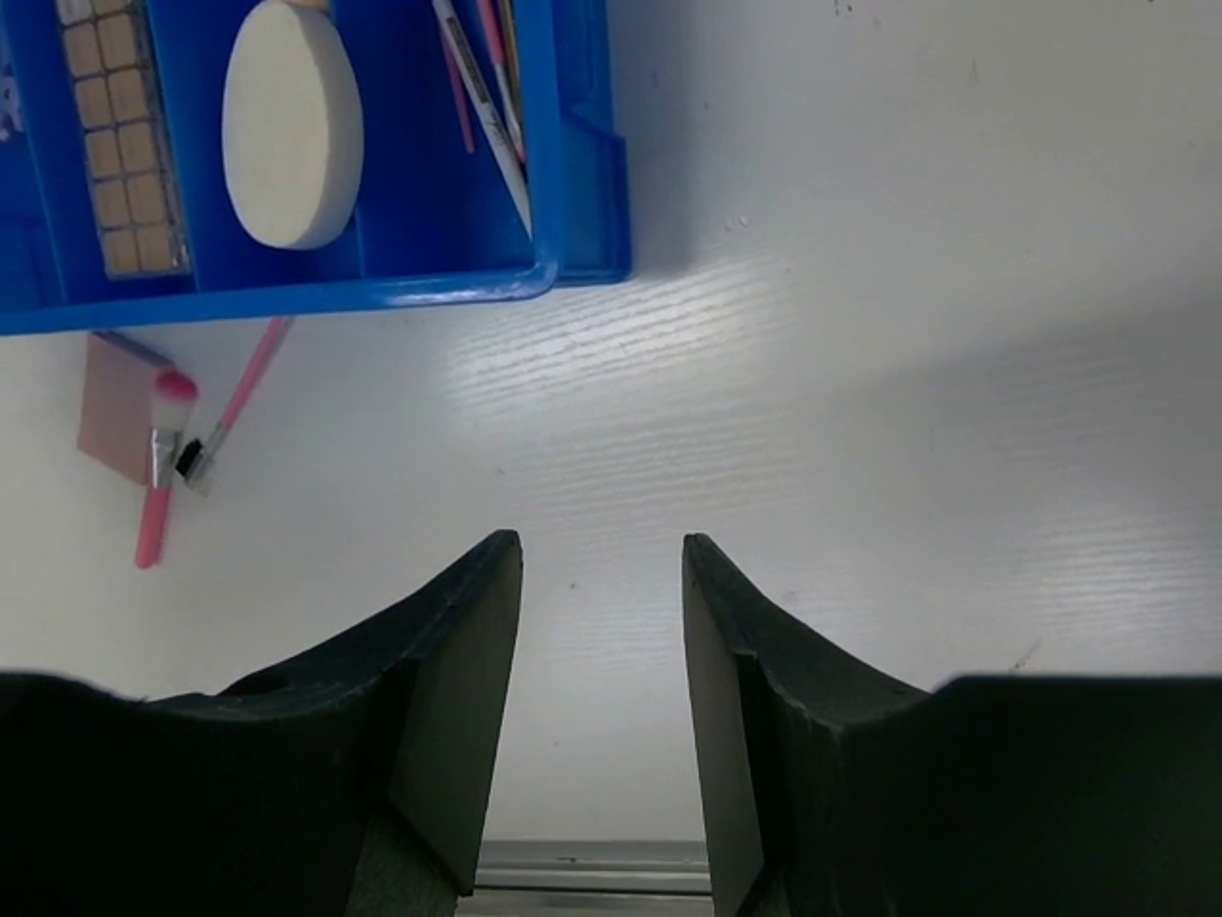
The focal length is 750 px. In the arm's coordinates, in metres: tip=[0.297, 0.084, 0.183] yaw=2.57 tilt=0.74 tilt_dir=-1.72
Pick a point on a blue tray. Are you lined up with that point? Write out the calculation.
Blue tray: at (434, 234)
Spot straight below the gripper: (763, 420)
Gap right in the image: about -0.135 m
Gap up in the image: about 0.075 m
Image right, in the arm's axes = (cos(yaw), sin(yaw)) = (cos(2.57), sin(2.57)) = (-0.841, 0.541)
Image up, in the arm's axes = (-sin(yaw), cos(yaw)) = (-0.541, -0.841)
Move = gap right * image right + gap up * image up = -0.135 * (-0.841, 0.541) + 0.075 * (-0.541, -0.841) = (0.073, -0.136) m
Goal = tip + move = (0.297, 0.084) + (0.073, -0.136) = (0.370, -0.052) m
Length of the move = sqrt(0.073^2 + (-0.136)^2) = 0.154 m
Lined up (within 0.02 m)? 0.154 >= 0.02, so no
